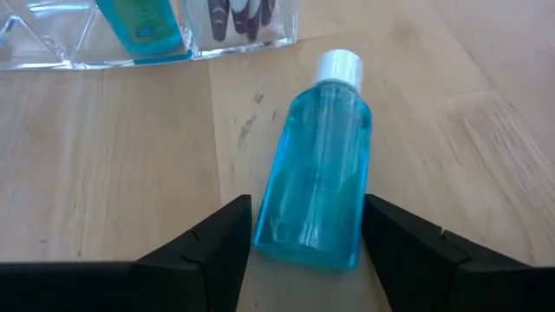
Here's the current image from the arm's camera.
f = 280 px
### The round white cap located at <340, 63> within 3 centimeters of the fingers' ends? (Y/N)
N

